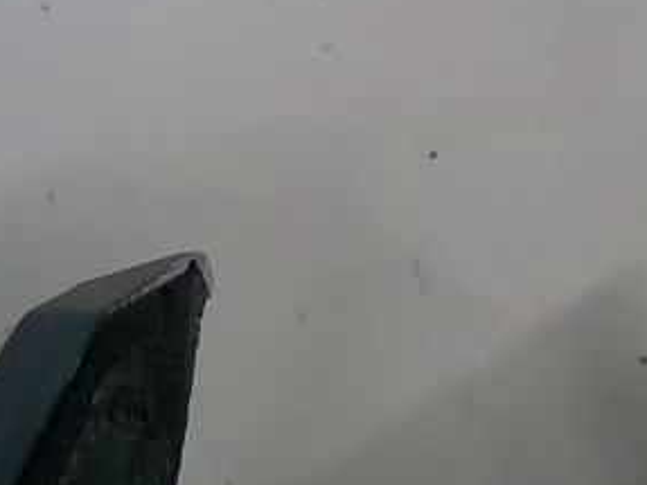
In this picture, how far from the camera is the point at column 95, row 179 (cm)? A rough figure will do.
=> 14
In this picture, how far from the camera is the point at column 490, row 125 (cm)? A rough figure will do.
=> 15
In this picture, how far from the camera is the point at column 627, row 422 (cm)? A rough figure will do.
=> 12
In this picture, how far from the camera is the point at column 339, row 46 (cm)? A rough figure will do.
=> 16
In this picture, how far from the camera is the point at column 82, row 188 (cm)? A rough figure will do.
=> 14
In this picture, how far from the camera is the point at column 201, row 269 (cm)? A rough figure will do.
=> 10
